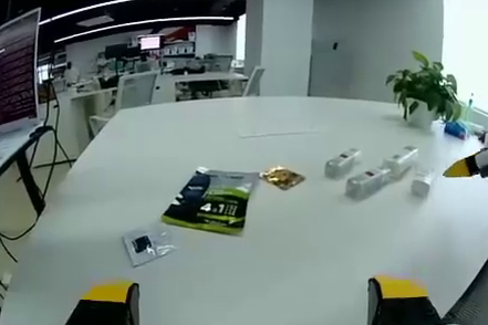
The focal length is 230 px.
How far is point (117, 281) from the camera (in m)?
0.211
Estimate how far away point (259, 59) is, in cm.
275.9
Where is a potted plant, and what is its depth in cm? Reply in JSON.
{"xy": [425, 92], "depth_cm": 76.9}
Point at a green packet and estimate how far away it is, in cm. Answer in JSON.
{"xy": [211, 202], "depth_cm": 34.9}
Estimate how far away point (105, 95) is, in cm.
229.3
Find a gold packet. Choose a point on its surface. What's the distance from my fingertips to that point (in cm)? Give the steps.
Where the fingertips would meet: pixel (249, 266), depth ~ 12.4 cm
Gold packet: pixel (280, 176), depth ~ 43.0 cm
Forward = object depth - fingertip depth = 43.0 - 12.4 = 30.6 cm
Right of the fingertips ~ 5.1 cm
Down from the fingertips ~ -5.0 cm
Total distance = sqrt(forward**2 + right**2 + down**2) = sqrt(30.6**2 + 5.1**2 + (-5.0)**2) = 31.4 cm
